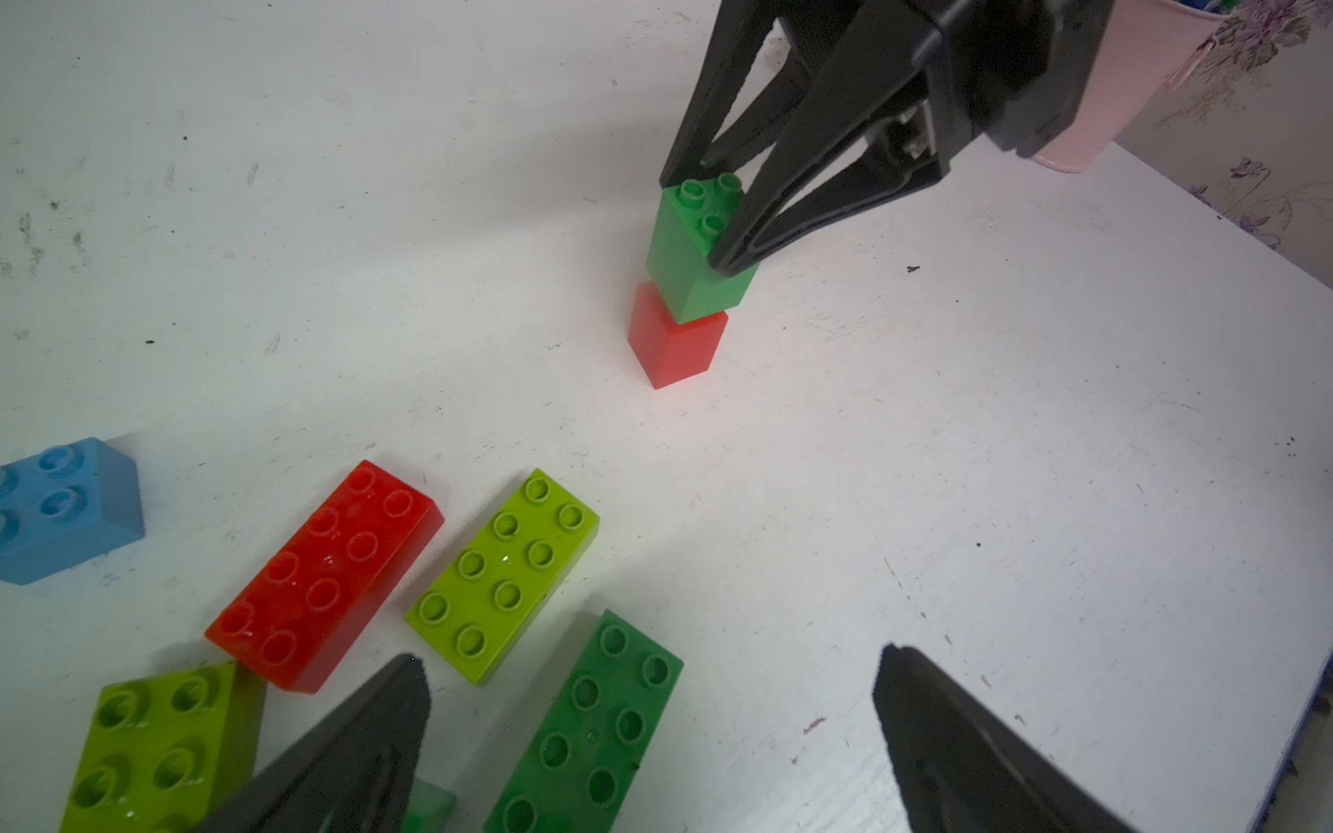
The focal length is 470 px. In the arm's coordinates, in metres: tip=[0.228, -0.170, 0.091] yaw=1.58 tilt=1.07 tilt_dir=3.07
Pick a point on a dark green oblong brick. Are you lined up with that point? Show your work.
Dark green oblong brick: pixel (592, 727)
Going straight down, the gripper lands at: (628, 700)
Offset right in the image ≈ -0.010 m
Offset up in the image ≈ -0.007 m
Image right, in the arm's axes = (cos(yaw), sin(yaw)) = (cos(1.58), sin(1.58)) = (-0.009, 1.000)
Image up, in the arm's axes = (-sin(yaw), cos(yaw)) = (-1.000, -0.009)
Move = offset right × image right + offset up × image up = -0.010 × (-0.009, 1.000) + (-0.007) × (-1.000, -0.009) = (0.007, -0.010) m
New position = tip + move = (0.228, -0.170) + (0.007, -0.010) = (0.235, -0.180) m
Distance to move = √(0.007² + (-0.010)²) = 0.012 m
Lined up (within 0.02 m)? 0.012 < 0.02, so yes
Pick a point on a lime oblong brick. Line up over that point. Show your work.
Lime oblong brick: pixel (505, 572)
Going straight down, the gripper lands at: (628, 700)
Offset right in the image ≈ -0.044 m
Offset up in the image ≈ 0.035 m
Image right, in the arm's axes = (cos(yaw), sin(yaw)) = (cos(1.58), sin(1.58)) = (-0.009, 1.000)
Image up, in the arm's axes = (-sin(yaw), cos(yaw)) = (-1.000, -0.009)
Move = offset right × image right + offset up × image up = -0.044 × (-0.009, 1.000) + 0.035 × (-1.000, -0.009) = (-0.035, -0.044) m
New position = tip + move = (0.228, -0.170) + (-0.035, -0.044) = (0.193, -0.214) m
Distance to move = √((-0.035)² + (-0.044)²) = 0.056 m
Already lined up (within 0.02 m)? 0.056 ≥ 0.02, so no
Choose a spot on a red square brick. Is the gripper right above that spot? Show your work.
Red square brick: pixel (675, 340)
Going straight down, the gripper lands at: (628, 700)
Offset right in the image ≈ 0.014 m
Offset up in the image ≈ 0.126 m
Image right, in the arm's axes = (cos(yaw), sin(yaw)) = (cos(1.58), sin(1.58)) = (-0.009, 1.000)
Image up, in the arm's axes = (-sin(yaw), cos(yaw)) = (-1.000, -0.009)
Move = offset right × image right + offset up × image up = 0.014 × (-0.009, 1.000) + 0.126 × (-1.000, -0.009) = (-0.126, 0.013) m
New position = tip + move = (0.228, -0.170) + (-0.126, 0.013) = (0.102, -0.157) m
Distance to move = √((-0.126)² + 0.013²) = 0.127 m
Lined up (within 0.02 m)? 0.127 ≥ 0.02, so no
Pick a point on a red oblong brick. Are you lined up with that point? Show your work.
Red oblong brick: pixel (326, 579)
Going straight down, the gripper lands at: (628, 700)
Offset right in the image ≈ -0.097 m
Offset up in the image ≈ 0.030 m
Image right, in the arm's axes = (cos(yaw), sin(yaw)) = (cos(1.58), sin(1.58)) = (-0.009, 1.000)
Image up, in the arm's axes = (-sin(yaw), cos(yaw)) = (-1.000, -0.009)
Move = offset right × image right + offset up × image up = -0.097 × (-0.009, 1.000) + 0.030 × (-1.000, -0.009) = (-0.029, -0.097) m
New position = tip + move = (0.228, -0.170) + (-0.029, -0.097) = (0.199, -0.267) m
Distance to move = √((-0.029)² + (-0.097)²) = 0.101 m
Lined up (within 0.02 m)? 0.101 ≥ 0.02, so no
